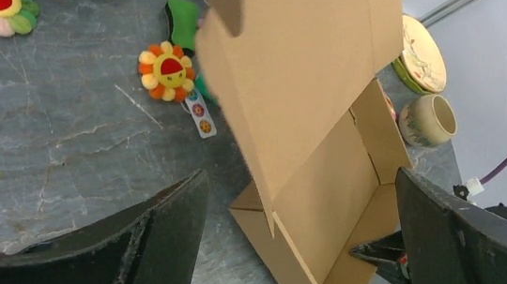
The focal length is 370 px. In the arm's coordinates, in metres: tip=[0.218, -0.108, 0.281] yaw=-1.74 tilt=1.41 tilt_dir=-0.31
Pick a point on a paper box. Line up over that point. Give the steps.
Paper box: at (299, 33)
Going straight down, the gripper lands at: (109, 256)
Gap right in the picture ≈ 0.060 m
Gap up in the picture ≈ 0.162 m
Picture right, in the arm's axes = (cos(yaw), sin(yaw)) = (cos(-1.74), sin(-1.74)) = (-0.168, -0.986)
Picture up, in the arm's axes = (-sin(yaw), cos(yaw)) = (0.986, -0.168)
Move = gap right · picture right + gap up · picture up = 0.060 · (-0.168, -0.986) + 0.162 · (0.986, -0.168) = (0.150, -0.086) m
Target = tip + move = (0.218, -0.108) + (0.150, -0.086) = (0.368, -0.194) m
Distance to move = √(0.150² + (-0.086)²) = 0.173 m
Already lined up (within 0.02 m)? 0.173 ≥ 0.02, so no
